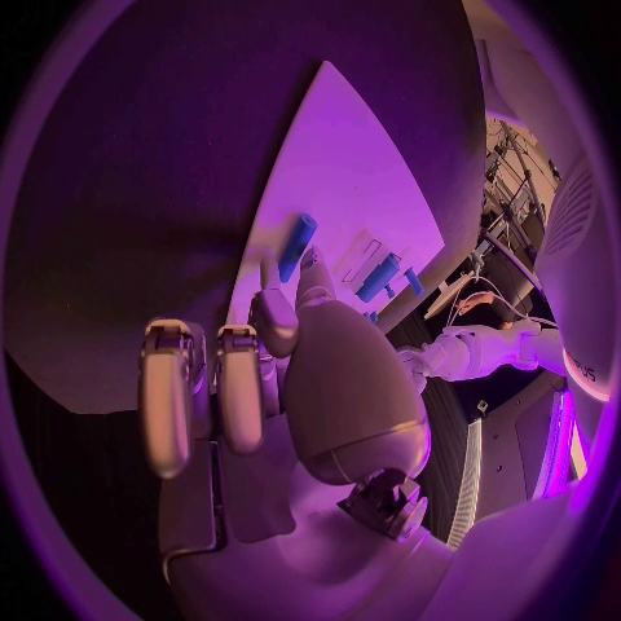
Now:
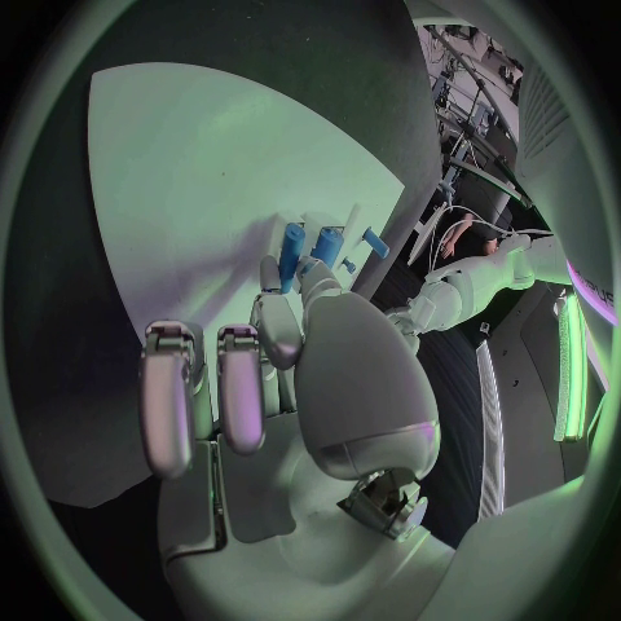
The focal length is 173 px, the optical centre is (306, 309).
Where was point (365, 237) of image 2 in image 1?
[406, 274]
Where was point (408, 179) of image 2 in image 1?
[448, 240]
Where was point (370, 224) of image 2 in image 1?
[412, 265]
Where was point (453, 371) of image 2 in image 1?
[443, 437]
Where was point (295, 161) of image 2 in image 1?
[389, 198]
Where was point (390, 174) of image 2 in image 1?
[437, 231]
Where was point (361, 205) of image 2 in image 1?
[412, 247]
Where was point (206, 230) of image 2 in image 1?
[327, 215]
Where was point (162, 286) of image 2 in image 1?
[282, 235]
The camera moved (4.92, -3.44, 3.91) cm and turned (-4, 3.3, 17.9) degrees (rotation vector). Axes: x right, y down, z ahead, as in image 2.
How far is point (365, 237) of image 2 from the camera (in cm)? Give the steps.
Match in image 1: (406, 274)
Lens distortion: too large to triangulate
Depth by eye ≈ 24.9 cm
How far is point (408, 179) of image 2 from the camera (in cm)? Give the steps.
Match in image 1: (448, 240)
Lens distortion: too large to triangulate
Depth by eye ≈ 26.7 cm
